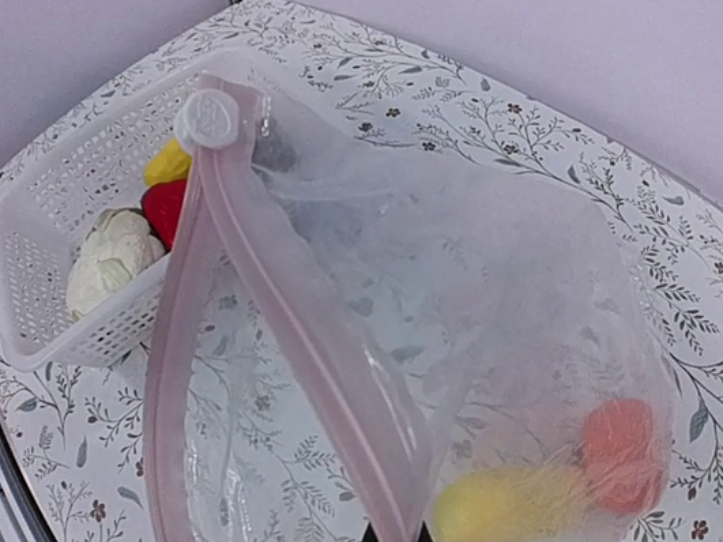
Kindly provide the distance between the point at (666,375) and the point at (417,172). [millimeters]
304

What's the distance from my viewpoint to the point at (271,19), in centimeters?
72

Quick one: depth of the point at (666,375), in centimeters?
32

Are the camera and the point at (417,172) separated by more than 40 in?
no

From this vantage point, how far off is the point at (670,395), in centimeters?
31

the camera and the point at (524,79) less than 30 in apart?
yes

